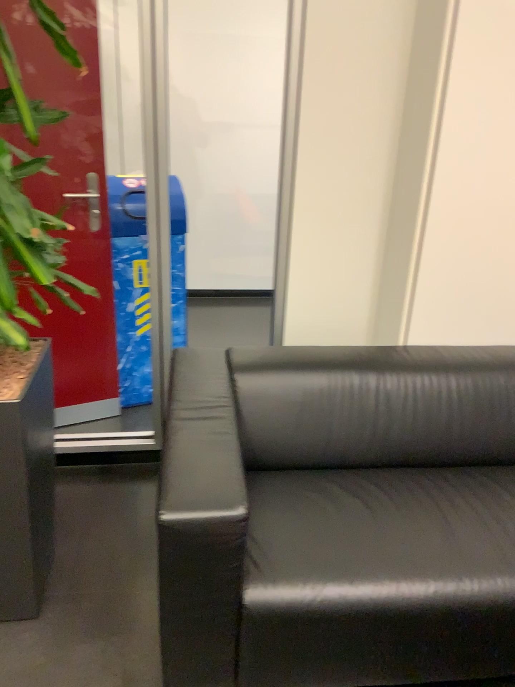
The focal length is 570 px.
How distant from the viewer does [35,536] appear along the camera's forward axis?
1607 millimetres

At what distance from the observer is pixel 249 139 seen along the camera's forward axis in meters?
4.04

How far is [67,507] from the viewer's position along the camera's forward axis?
2.12 meters

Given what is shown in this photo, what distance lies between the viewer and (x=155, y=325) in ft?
7.04

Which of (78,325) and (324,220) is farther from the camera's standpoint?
(78,325)

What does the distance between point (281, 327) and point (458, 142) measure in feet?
2.89

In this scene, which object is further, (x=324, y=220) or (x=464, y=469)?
(x=324, y=220)

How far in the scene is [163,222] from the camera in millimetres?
2025

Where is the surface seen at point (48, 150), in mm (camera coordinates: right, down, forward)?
(-810, -722, 2227)

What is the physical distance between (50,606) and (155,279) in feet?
3.64

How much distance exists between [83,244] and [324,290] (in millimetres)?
1042

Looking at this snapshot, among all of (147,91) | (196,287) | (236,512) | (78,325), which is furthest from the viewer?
(196,287)

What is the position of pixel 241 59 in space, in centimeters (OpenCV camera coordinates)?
(-10, -185, 383)

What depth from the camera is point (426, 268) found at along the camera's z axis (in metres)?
1.91

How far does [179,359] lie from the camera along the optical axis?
176cm

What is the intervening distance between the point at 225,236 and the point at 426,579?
3.29 meters

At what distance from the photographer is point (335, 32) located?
6.06 feet

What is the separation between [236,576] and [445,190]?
1.31 m

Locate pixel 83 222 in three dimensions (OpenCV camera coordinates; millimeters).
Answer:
(-683, -446, 2256)

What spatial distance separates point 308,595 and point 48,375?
856mm

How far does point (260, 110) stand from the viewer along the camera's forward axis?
3971 millimetres

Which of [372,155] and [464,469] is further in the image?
[372,155]

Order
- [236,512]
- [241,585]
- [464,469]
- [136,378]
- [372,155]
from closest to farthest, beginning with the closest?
1. [236,512]
2. [241,585]
3. [464,469]
4. [372,155]
5. [136,378]
